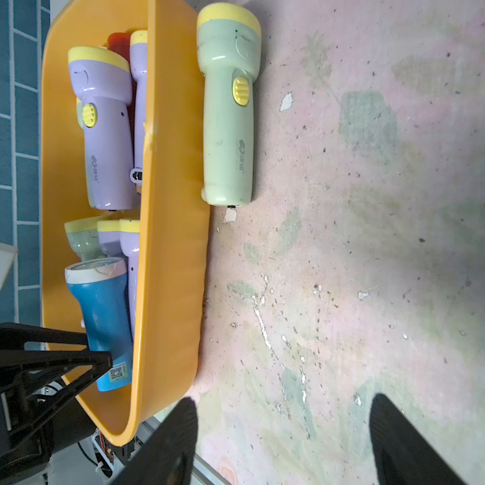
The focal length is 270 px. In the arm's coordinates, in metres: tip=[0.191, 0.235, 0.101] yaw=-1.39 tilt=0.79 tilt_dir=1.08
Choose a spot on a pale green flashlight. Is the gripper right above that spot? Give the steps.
Pale green flashlight: at (228, 26)
Going straight down, the gripper lands at: (371, 339)
Offset right in the picture ≈ -0.079 m
Offset up in the picture ≈ 0.188 m
Picture right, in the arm's axes = (cos(yaw), sin(yaw)) = (cos(-1.39), sin(-1.39)) = (0.180, -0.984)
Picture up, in the arm's axes = (-sin(yaw), cos(yaw)) = (0.984, 0.180)
Move = offset right · picture right + offset up · picture up = -0.079 · (0.180, -0.984) + 0.188 · (0.984, 0.180) = (0.171, 0.112) m
Goal = tip + move = (0.191, 0.235) + (0.171, 0.112) = (0.362, 0.347) m
Length of the move = √(0.171² + 0.112²) = 0.204 m
Lined up (within 0.02 m)? 0.204 ≥ 0.02, so no
